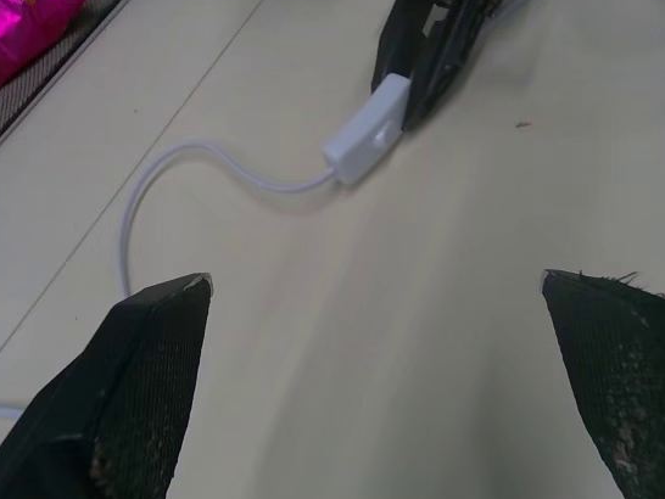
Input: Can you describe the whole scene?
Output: Two dark gripper fingers reach in from the lower left and right over a pale, off-white surface with a thin seam running across it. Near the top, another black gripper is at a white inline switch, and its thin white cord curves away to the left. Part of something bright pink shows in the upper left corner.
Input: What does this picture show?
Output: It shows a gripper's view of a pale surface where a white inline switch on a thin cord is next to another dark gripper at the top.
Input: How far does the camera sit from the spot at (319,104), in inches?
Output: 11.4
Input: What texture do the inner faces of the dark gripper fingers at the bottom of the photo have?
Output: They have a ribbed texture of fine lines, with some worn and frayed spots.
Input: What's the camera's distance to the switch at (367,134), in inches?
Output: 9.3
